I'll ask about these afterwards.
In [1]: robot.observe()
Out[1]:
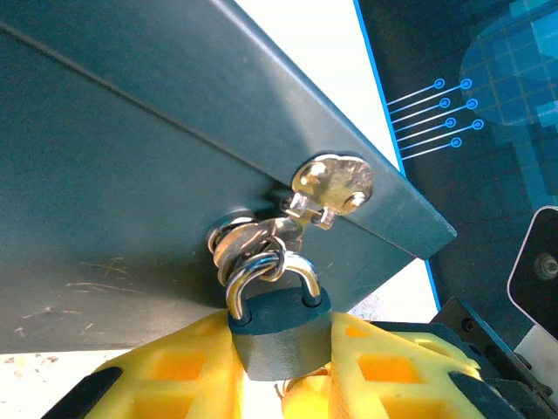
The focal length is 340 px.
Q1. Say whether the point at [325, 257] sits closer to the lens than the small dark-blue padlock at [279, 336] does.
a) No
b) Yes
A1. a

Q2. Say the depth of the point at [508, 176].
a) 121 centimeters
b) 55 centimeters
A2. b

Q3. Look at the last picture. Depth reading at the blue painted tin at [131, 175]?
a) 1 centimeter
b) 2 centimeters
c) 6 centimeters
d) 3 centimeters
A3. c

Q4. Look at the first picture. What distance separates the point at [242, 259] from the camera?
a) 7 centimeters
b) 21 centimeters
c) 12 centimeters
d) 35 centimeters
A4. a

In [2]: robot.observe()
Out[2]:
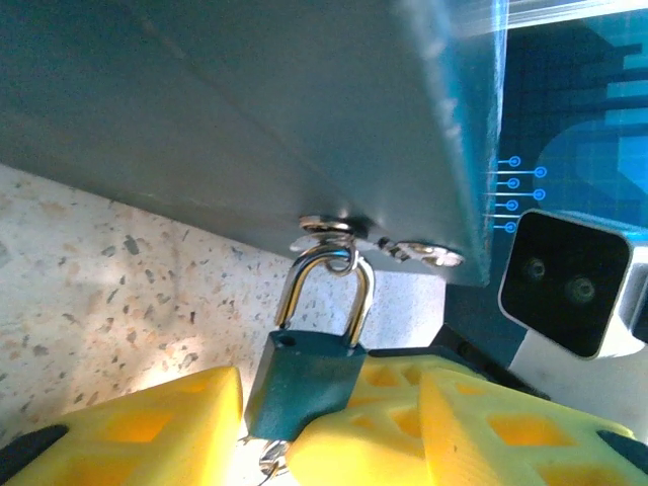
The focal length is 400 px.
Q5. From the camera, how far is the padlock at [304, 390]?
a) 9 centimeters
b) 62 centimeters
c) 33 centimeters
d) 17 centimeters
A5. a

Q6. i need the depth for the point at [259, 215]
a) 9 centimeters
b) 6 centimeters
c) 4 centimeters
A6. a

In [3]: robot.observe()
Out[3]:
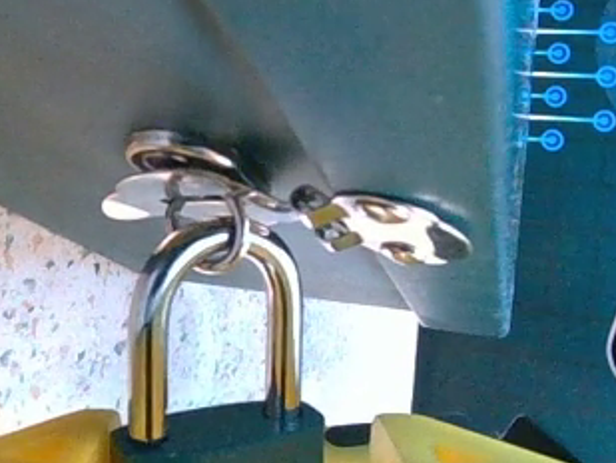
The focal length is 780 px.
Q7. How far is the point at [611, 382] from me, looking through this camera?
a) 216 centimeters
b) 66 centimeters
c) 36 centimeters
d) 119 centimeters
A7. b

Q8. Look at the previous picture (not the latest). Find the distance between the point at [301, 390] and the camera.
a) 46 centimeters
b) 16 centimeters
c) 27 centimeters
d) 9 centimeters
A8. d

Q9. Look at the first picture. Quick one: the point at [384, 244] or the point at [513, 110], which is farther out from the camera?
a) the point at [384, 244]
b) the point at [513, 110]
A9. b

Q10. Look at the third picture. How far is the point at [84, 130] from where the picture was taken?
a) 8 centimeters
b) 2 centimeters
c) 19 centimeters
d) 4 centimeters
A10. a

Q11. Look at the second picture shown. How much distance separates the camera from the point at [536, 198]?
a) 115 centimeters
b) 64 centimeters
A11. b

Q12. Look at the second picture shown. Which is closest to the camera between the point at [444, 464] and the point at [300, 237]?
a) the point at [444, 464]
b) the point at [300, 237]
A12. a

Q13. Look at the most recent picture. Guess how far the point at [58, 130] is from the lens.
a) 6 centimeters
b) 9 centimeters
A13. b

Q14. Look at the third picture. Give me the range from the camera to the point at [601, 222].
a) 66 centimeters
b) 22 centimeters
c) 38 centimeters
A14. a

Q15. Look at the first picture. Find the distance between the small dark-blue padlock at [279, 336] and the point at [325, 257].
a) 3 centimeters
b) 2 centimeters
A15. a

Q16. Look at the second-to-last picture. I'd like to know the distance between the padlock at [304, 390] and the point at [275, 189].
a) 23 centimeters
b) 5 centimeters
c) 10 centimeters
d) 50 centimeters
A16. b

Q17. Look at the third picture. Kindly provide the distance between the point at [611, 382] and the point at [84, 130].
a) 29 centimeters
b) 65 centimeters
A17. b

